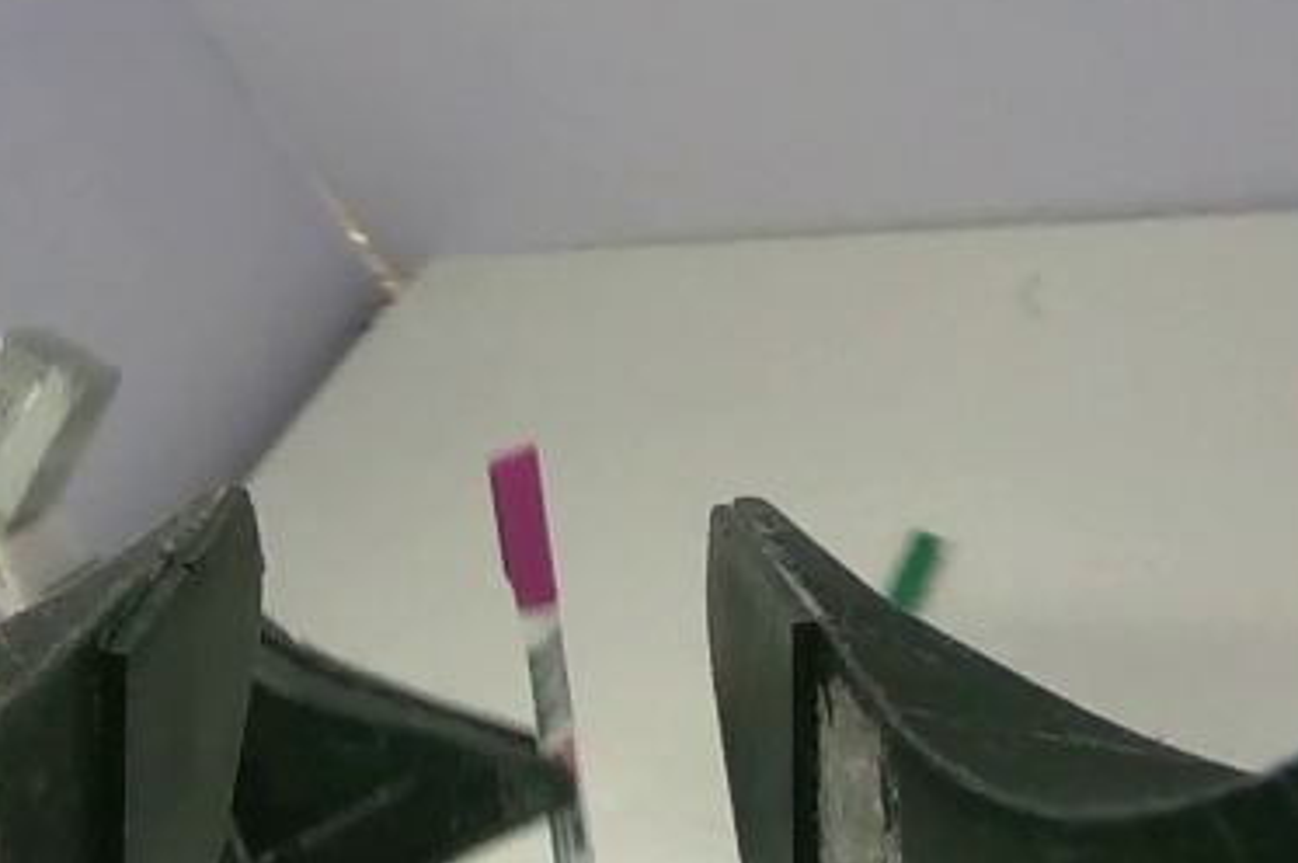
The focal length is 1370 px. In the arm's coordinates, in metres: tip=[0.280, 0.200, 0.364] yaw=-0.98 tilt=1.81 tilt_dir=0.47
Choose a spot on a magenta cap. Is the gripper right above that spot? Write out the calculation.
Magenta cap: pixel (516, 471)
Spot straight below the gripper: below the picture
Error right in the picture ≈ -0.059 m
Error up in the picture ≈ 0.150 m
Picture right, in the arm's axes = (cos(yaw), sin(yaw)) = (cos(-0.98), sin(-0.98)) = (0.557, -0.830)
Picture up, in the arm's axes = (-sin(yaw), cos(yaw)) = (0.830, 0.557)
Move = error right × picture right + error up × picture up = -0.059 × (0.557, -0.830) + 0.150 × (0.830, 0.557) = (0.092, 0.133) m
Goal = tip + move = (0.280, 0.200) + (0.092, 0.133) = (0.372, 0.333) m
Distance to move = √(0.092² + 0.133²) = 0.162 m
Lined up (within 0.02 m)? 0.162 ≥ 0.02, so no
